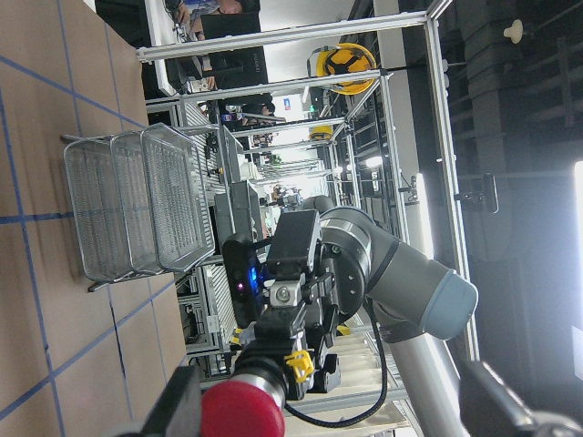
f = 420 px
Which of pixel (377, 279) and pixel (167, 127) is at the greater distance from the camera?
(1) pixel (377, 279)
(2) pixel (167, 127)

2

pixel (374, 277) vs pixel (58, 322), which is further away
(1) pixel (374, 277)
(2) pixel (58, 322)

2

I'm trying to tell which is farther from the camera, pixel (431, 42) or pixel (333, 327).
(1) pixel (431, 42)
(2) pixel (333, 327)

1

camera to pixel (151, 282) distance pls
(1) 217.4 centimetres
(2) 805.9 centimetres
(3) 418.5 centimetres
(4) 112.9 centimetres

4

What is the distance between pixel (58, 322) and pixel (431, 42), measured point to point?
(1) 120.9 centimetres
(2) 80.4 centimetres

1

